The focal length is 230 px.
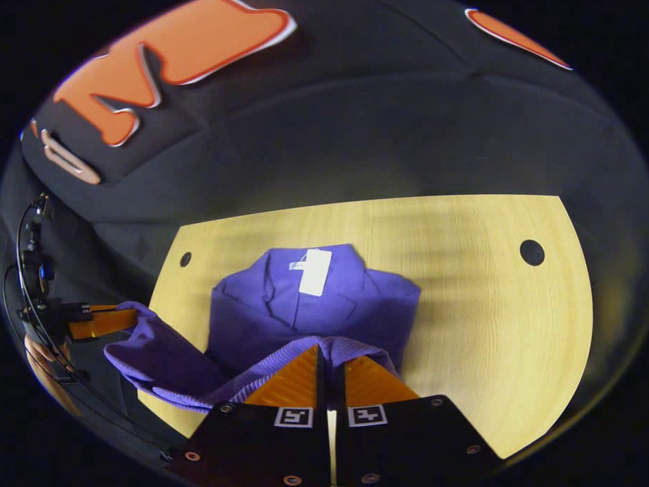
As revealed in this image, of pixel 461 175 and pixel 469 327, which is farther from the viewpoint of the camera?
pixel 461 175

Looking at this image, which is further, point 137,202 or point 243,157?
point 137,202

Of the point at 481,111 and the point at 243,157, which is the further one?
the point at 243,157

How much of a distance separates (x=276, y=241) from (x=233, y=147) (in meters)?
0.253

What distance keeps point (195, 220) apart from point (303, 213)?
361 mm

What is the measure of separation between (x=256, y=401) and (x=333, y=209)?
1.450ft

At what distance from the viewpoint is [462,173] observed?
1.028 feet

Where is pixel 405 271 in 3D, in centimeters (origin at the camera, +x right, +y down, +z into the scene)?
(13.3, 5.1, 35.3)

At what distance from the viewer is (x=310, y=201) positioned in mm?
476

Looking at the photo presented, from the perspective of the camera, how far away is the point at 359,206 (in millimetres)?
463

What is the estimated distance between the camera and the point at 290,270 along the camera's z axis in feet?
1.371

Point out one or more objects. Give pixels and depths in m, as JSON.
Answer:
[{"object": "table", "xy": [489, 310], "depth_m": 0.263}, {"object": "garment", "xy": [306, 310], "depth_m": 0.362}]

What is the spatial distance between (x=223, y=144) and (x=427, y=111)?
10.99 inches

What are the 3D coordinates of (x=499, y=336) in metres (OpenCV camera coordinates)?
(0.260, 0.152, 0.234)

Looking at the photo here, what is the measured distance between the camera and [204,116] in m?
0.221

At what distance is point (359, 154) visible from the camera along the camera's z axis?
30.6 centimetres

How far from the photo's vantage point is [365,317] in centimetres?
32.4

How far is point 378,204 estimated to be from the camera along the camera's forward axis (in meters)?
0.448
